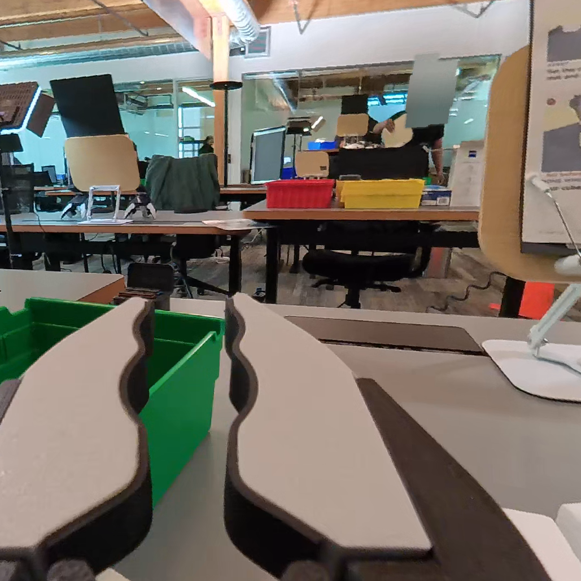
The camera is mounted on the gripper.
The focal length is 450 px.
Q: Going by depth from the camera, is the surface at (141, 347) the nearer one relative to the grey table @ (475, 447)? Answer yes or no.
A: yes
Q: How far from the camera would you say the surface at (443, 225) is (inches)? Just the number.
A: 83.7
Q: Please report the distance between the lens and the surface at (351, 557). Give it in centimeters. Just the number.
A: 6.2
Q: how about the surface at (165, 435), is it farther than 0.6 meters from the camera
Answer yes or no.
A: no
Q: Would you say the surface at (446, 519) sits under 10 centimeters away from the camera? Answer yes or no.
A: yes
